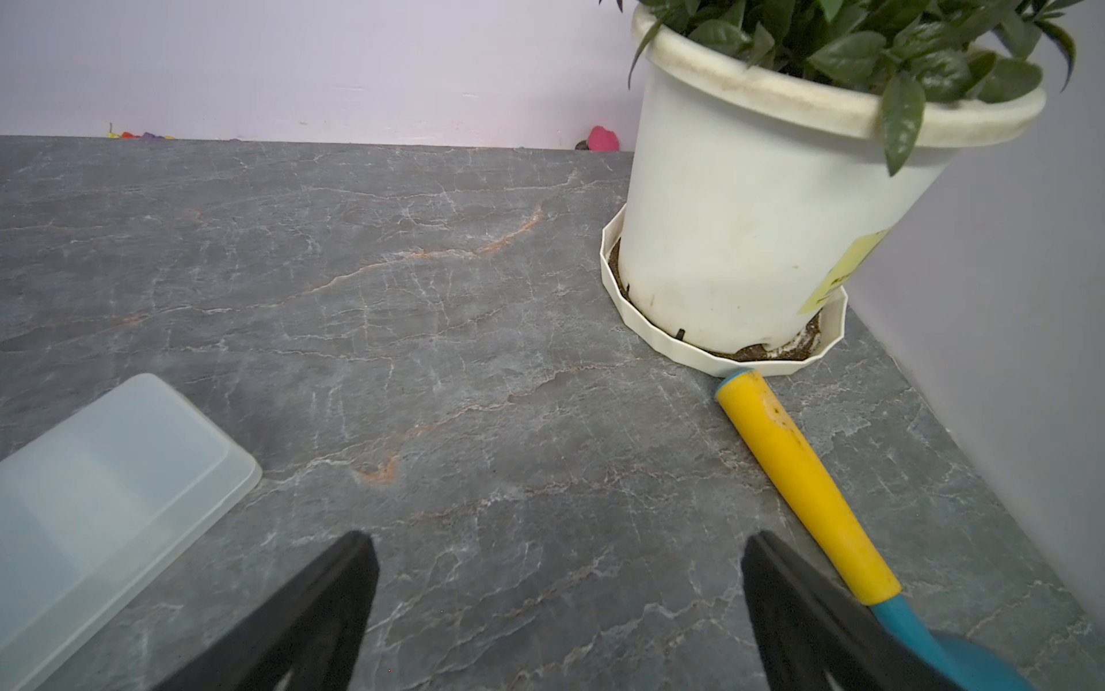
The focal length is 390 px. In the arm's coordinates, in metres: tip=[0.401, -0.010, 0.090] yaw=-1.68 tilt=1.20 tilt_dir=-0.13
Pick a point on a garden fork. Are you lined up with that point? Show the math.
Garden fork: at (801, 491)
Where the gripper would land if it went straight down: (541, 616)
Offset right in the image ~ 0.117 m
Offset up in the image ~ 0.046 m
Image right, in the arm's axes = (cos(yaw), sin(yaw)) = (cos(-1.68), sin(-1.68)) = (-0.109, -0.994)
Image up, in the arm's axes = (-sin(yaw), cos(yaw)) = (0.994, -0.109)
Move = offset right * image right + offset up * image up = 0.117 * (-0.109, -0.994) + 0.046 * (0.994, -0.109) = (0.033, -0.121) m
Target = tip + move = (0.401, -0.010) + (0.033, -0.121) = (0.434, -0.131) m
Length of the move = sqrt(0.033**2 + (-0.121)**2) = 0.125 m
Lined up (within 0.02 m)? 0.125 >= 0.02, so no
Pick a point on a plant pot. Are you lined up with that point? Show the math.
Plant pot: at (729, 209)
Where the gripper would land if it went straight down: (541, 616)
Offset right in the image ~ 0.075 m
Offset up in the image ~ 0.131 m
Image right, in the arm's axes = (cos(yaw), sin(yaw)) = (cos(-1.68), sin(-1.68)) = (-0.109, -0.994)
Image up, in the arm's axes = (-sin(yaw), cos(yaw)) = (0.994, -0.109)
Move = offset right * image right + offset up * image up = 0.075 * (-0.109, -0.994) + 0.131 * (0.994, -0.109) = (0.122, -0.089) m
Target = tip + move = (0.401, -0.010) + (0.122, -0.089) = (0.523, -0.099) m
Length of the move = sqrt(0.122**2 + (-0.089)**2) = 0.151 m
Lined up (within 0.02 m)? 0.151 >= 0.02, so no
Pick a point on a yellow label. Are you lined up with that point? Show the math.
Yellow label: at (849, 269)
Where the gripper would land if it went straight down: (541, 616)
Offset right in the image ~ 0.144 m
Offset up in the image ~ 0.127 m
Image right, in the arm's axes = (cos(yaw), sin(yaw)) = (cos(-1.68), sin(-1.68)) = (-0.109, -0.994)
Image up, in the arm's axes = (-sin(yaw), cos(yaw)) = (0.994, -0.109)
Move = offset right * image right + offset up * image up = 0.144 * (-0.109, -0.994) + 0.127 * (0.994, -0.109) = (0.111, -0.157) m
Target = tip + move = (0.401, -0.010) + (0.111, -0.157) = (0.512, -0.167) m
Length of the move = sqrt(0.111**2 + (-0.157)**2) = 0.192 m
Lined up (within 0.02 m)? 0.192 >= 0.02, so no
